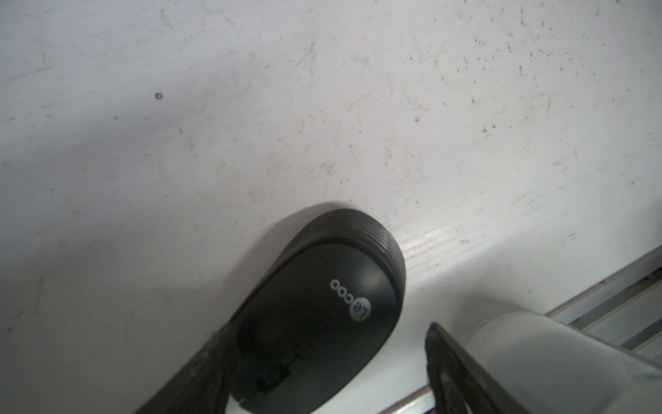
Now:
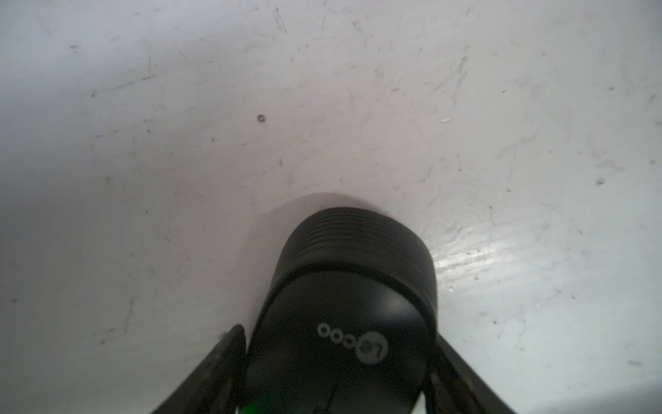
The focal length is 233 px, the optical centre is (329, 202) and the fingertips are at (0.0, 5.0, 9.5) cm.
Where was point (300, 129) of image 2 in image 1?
[194, 102]
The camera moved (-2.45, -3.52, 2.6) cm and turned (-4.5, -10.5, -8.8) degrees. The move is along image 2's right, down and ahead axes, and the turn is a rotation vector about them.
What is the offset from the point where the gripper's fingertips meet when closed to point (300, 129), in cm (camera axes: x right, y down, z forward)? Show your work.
Same point in image 1: (194, 102)
Lens distortion: small
Without the rotation = (194, 102) rotated by (4.5, 10.5, 8.8) degrees = (259, 73)
Disparity in y = 73 - 129 = -56 px
Pixels from centre = 73 - 202 = -129 px
Depth = (focal length * move down - pixels from centre * move ahead) / disparity = (233 * (-3.52) - (-129) * 2.6) / (-56) = (-820.16 - (-335.4)) / (-56) = -484.76 / (-56) = 8.7 cm
Right of the camera ≈ -1.1 cm
Down from the camera ≈ -2.5 cm
Offset = (right, down, depth) - fingertips = (-1.1, -2.5, 8.7) - (0.0, 5.0, 9.5) = (-1.1, -7.5, -0.8) cm
Between the fingers? no
